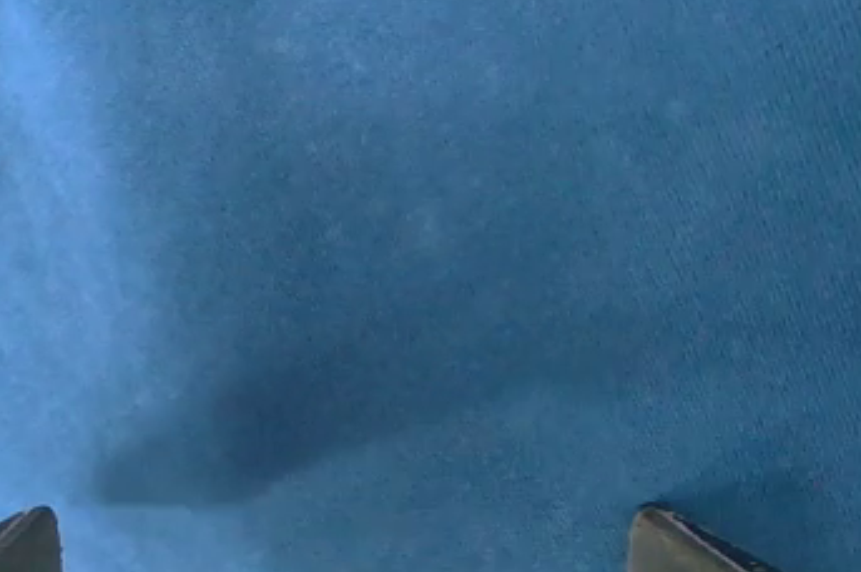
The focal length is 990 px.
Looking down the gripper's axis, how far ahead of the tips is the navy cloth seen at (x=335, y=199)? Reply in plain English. In the pointing direction, the distance still to close between the jaws and the navy cloth seen at (x=335, y=199) is 22 millimeters.
